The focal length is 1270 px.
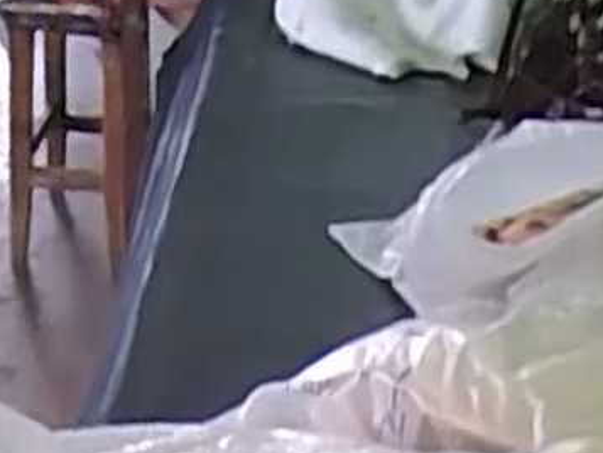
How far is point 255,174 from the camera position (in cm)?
91.8

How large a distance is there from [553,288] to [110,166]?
6.625 ft

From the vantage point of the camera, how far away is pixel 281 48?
1.150 m

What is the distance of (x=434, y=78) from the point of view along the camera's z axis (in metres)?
1.137

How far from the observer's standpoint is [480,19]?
1204 mm

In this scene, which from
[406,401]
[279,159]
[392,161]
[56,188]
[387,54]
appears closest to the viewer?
[406,401]

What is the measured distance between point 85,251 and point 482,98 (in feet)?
4.463

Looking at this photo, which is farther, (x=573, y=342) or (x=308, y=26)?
(x=308, y=26)

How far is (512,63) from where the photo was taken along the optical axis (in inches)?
44.67

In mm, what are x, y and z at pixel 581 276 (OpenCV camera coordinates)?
(119, 21, 534)

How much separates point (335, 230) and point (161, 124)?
37.6 cm

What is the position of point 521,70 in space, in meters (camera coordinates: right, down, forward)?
(0.197, -0.140, 1.125)

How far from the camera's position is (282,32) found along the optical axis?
3.891ft

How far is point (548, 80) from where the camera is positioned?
1108mm

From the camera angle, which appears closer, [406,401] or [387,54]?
[406,401]

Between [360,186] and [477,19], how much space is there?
1.022 feet

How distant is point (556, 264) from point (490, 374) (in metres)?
0.112

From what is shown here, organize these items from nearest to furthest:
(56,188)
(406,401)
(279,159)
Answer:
(406,401)
(279,159)
(56,188)

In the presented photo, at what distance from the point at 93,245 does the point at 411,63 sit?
50.59 inches

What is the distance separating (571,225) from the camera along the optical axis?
0.592 m

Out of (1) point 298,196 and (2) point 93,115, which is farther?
(2) point 93,115

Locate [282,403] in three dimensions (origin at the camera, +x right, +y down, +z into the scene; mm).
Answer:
(-8, 73, 526)

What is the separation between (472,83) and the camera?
1.157 m
